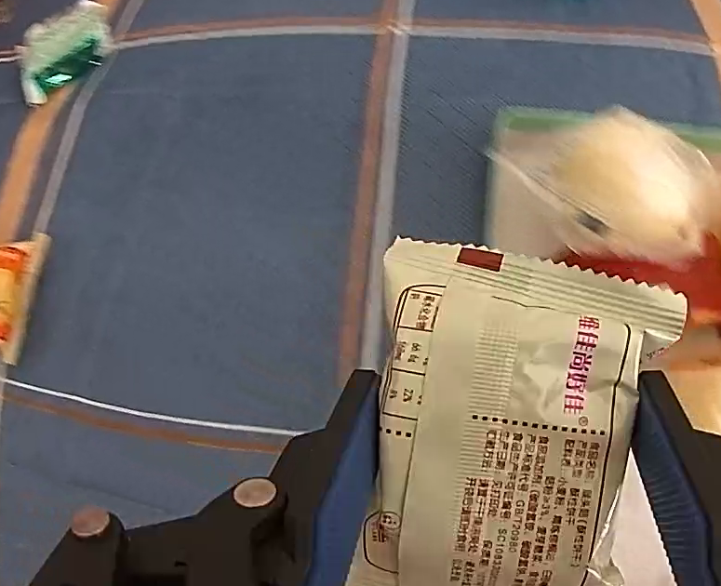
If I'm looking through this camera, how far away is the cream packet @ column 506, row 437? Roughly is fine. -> 10 cm
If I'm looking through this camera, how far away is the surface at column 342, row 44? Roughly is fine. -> 31 cm
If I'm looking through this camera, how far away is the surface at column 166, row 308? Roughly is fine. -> 26 cm
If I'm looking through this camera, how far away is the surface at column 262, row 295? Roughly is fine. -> 26 cm
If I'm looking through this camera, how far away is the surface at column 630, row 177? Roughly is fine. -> 18 cm
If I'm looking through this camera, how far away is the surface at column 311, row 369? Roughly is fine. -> 25 cm
